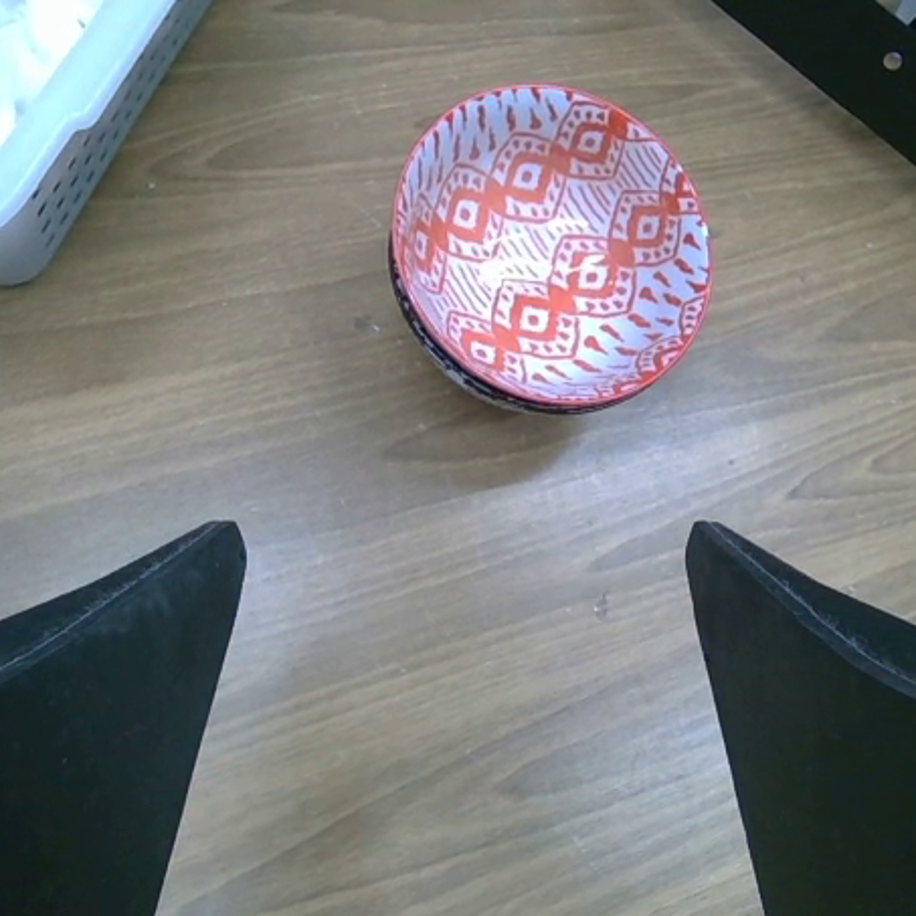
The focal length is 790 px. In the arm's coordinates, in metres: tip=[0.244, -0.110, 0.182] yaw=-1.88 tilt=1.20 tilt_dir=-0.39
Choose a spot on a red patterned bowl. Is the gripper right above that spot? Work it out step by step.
Red patterned bowl: at (553, 255)
Where the gripper would land: (400, 623)
Offset right in the image ≈ 0.055 m
Offset up in the image ≈ 0.144 m
Image right, in the arm's axes = (cos(yaw), sin(yaw)) = (cos(-1.88), sin(-1.88)) = (-0.304, -0.953)
Image up, in the arm's axes = (-sin(yaw), cos(yaw)) = (0.953, -0.304)
Move = offset right × image right + offset up × image up = 0.055 × (-0.304, -0.953) + 0.144 × (0.953, -0.304) = (0.121, -0.096) m
Target = tip + move = (0.244, -0.110) + (0.121, -0.096) = (0.365, -0.206) m
Distance to move = √(0.121² + (-0.096)²) = 0.154 m
Lined up (within 0.02 m)? 0.154 ≥ 0.02, so no
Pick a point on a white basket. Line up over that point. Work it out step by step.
White basket: at (21, 195)
Where the gripper would land: (400, 623)
Offset right in the image ≈ -0.115 m
Offset up in the image ≈ 0.105 m
Image right, in the arm's axes = (cos(yaw), sin(yaw)) = (cos(-1.88), sin(-1.88)) = (-0.304, -0.953)
Image up, in the arm's axes = (-sin(yaw), cos(yaw)) = (0.953, -0.304)
Move = offset right × image right + offset up × image up = -0.115 × (-0.304, -0.953) + 0.105 × (0.953, -0.304) = (0.135, 0.078) m
Target = tip + move = (0.244, -0.110) + (0.135, 0.078) = (0.379, -0.032) m
Distance to move = √(0.135² + 0.078²) = 0.156 m
Lined up already (within 0.02 m)? 0.156 ≥ 0.02, so no
